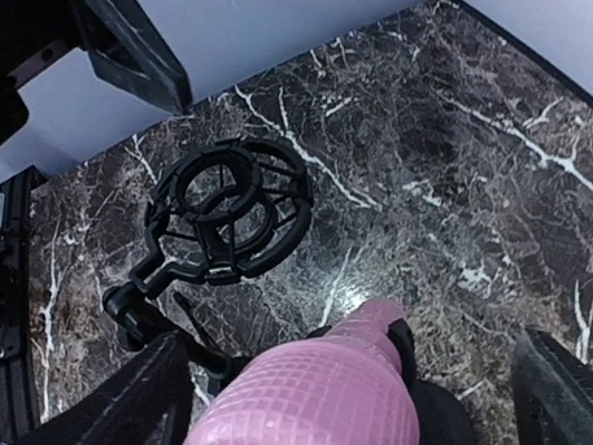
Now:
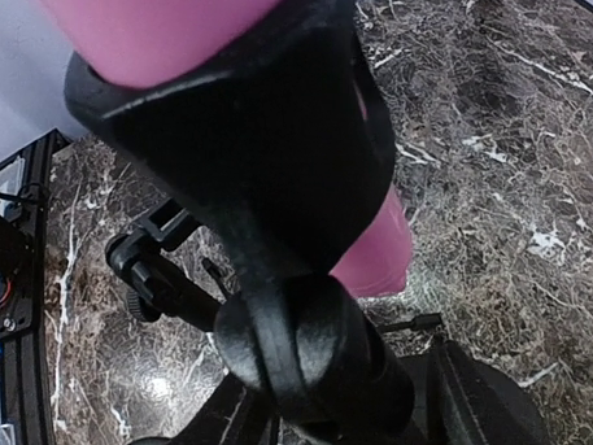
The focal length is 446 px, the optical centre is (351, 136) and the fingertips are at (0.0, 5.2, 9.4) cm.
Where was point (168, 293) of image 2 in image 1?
[152, 332]
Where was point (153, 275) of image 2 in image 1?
[142, 319]
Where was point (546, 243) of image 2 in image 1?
[474, 278]
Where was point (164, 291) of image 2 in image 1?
[150, 331]
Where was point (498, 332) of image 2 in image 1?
[431, 356]
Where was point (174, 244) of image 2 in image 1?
[156, 294]
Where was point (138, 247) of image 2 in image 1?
[128, 297]
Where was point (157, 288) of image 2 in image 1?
[145, 329]
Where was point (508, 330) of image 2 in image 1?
[439, 354]
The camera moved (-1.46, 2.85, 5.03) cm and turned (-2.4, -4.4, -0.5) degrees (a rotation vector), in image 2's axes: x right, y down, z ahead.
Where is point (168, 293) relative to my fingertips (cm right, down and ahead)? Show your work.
Same point in image 1: (152, 332)
Lens distortion: too large to triangulate
Depth by eye: about 14.8 cm
Right of the camera: about -6.8 cm
Down from the camera: about 5.8 cm
From the fingertips = (right, down, depth) - fingertips = (-6.8, 5.8, 14.8) - (0.0, 5.2, 9.4) = (-6.8, 0.6, 5.4) cm
Would closing now pinch that exact spot? no
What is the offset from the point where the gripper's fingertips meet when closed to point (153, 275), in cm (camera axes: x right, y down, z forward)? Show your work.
Same point in image 1: (142, 319)
Lens distortion: too large to triangulate
Depth by eye: about 14.3 cm
Right of the camera: about -7.1 cm
Down from the camera: about 5.0 cm
From the fingertips = (right, down, depth) - fingertips = (-7.1, 5.0, 14.3) - (0.0, 5.2, 9.4) = (-7.1, -0.2, 4.9) cm
Would closing now pinch that exact spot? no
